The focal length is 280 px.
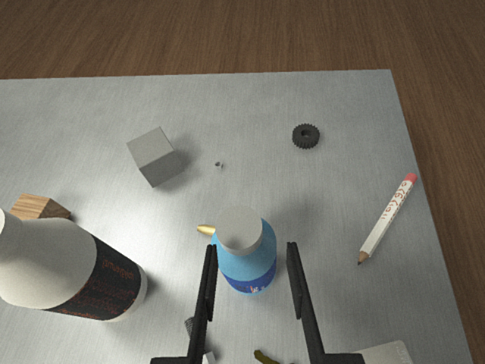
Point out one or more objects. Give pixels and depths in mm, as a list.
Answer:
- gear [305,140]: 328 mm
- block [155,157]: 297 mm
- bottle [245,249]: 173 mm
- nut [218,167]: 328 mm
- pencil [386,218]: 273 mm

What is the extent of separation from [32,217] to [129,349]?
160 mm

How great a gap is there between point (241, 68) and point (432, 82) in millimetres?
915

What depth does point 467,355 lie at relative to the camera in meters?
0.22

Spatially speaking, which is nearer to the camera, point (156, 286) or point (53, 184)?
point (156, 286)

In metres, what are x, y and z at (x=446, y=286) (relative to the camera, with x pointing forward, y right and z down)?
(0.246, 0.178, 0.091)

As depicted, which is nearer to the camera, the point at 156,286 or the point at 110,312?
the point at 110,312

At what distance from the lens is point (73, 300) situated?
0.605ft

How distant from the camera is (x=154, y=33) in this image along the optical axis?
173.7 centimetres

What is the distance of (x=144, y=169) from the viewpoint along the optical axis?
0.30 m

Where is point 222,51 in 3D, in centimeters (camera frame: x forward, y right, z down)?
(157.8, -11.2, -72.8)

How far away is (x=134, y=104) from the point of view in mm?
404

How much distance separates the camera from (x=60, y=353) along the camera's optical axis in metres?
0.25

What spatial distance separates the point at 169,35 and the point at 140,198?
1.70m

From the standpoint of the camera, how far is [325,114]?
0.36m

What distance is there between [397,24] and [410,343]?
5.957 feet

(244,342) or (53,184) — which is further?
(53,184)

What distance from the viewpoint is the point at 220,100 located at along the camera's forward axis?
0.39 metres
